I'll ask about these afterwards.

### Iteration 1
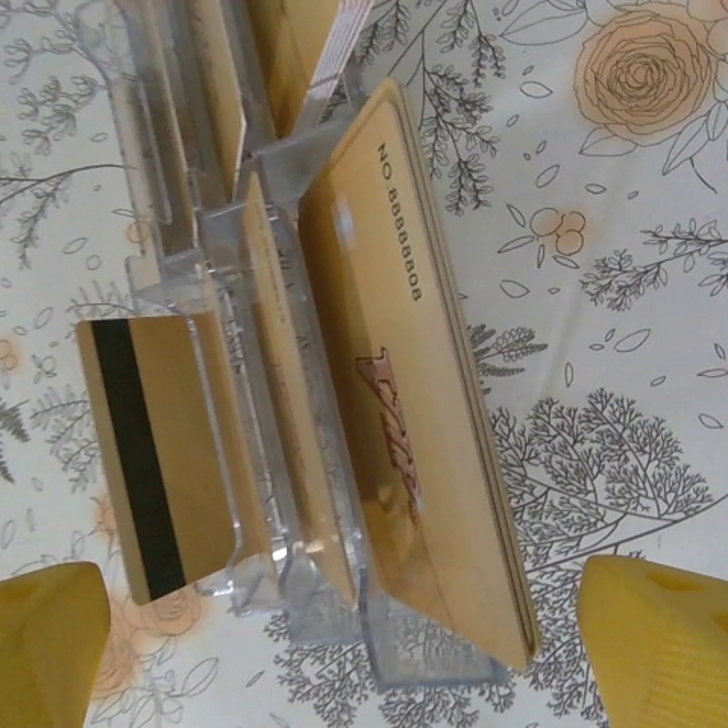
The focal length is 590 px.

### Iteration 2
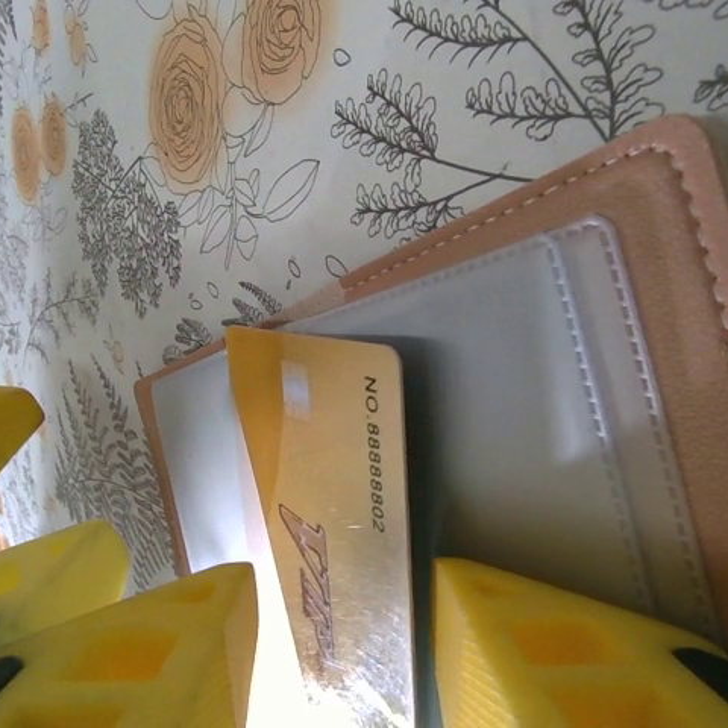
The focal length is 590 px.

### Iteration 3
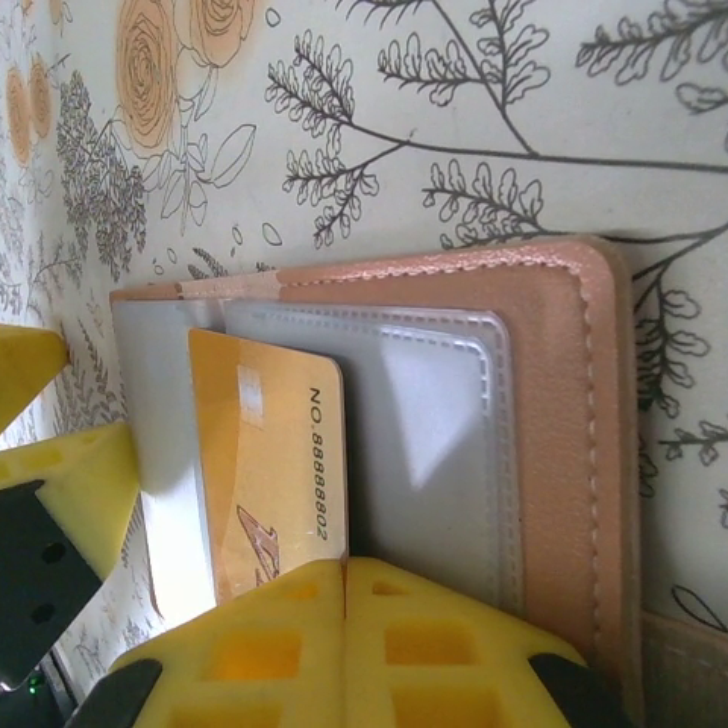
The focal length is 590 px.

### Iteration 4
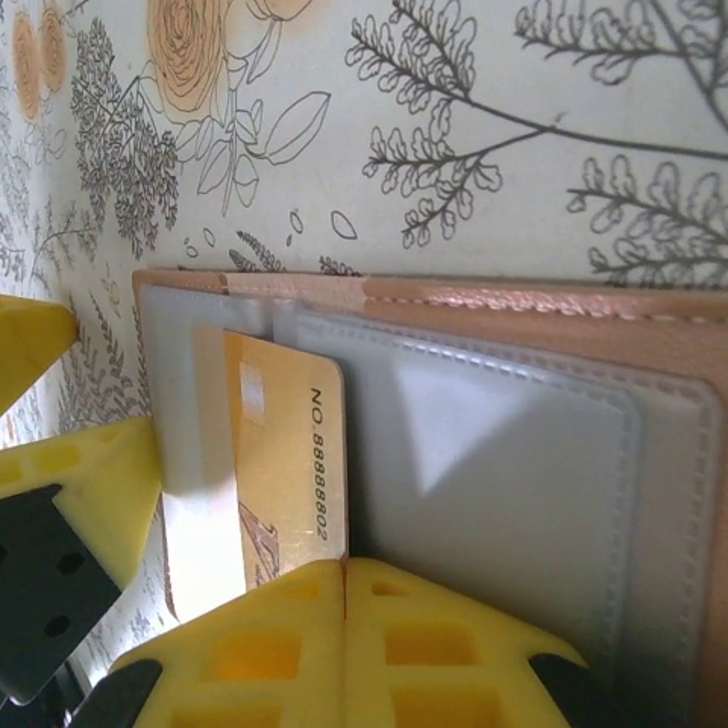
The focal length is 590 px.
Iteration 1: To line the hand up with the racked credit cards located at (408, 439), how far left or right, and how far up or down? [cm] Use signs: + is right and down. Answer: 1.1, -1.8
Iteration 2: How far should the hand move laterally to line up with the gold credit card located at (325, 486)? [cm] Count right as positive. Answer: -0.3
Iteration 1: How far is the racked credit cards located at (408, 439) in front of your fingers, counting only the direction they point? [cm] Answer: 1.6
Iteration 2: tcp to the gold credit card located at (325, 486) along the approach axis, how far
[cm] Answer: 1.5
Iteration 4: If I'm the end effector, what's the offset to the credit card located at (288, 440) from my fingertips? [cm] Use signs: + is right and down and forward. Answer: -1.0, -1.4, 2.2
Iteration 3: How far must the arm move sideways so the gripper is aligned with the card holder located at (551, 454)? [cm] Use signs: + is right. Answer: 2.3
